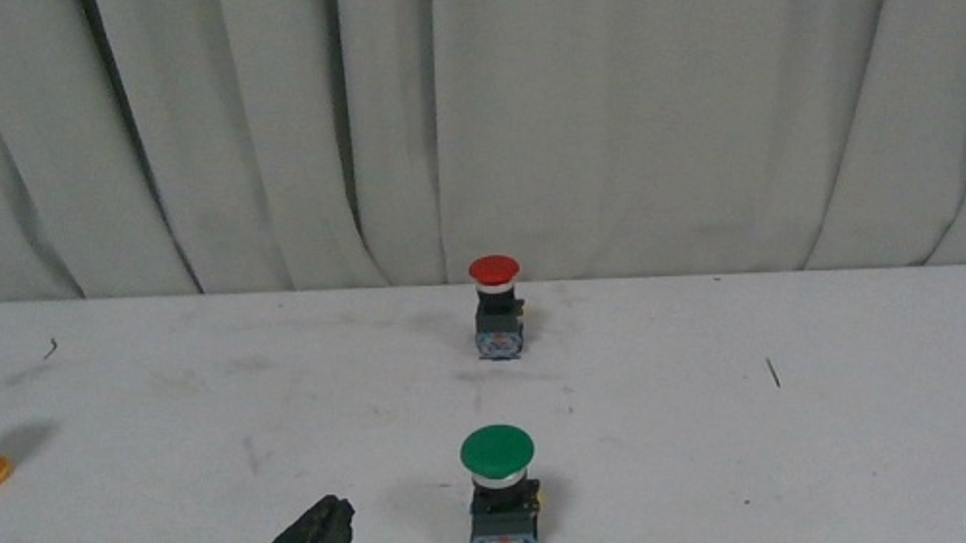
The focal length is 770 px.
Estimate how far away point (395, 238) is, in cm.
67.8
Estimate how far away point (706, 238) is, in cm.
68.8
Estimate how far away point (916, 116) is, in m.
0.62
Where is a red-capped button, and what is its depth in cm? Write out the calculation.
Pixel: (489, 269)
Edges: (470, 270), (518, 270)
Apparent span = 518 - 470 = 48 px
True span ≈ 3.6 cm
Depth = focal length * true span / apparent span = 770 * 3.6 / 48 = 57.8 cm
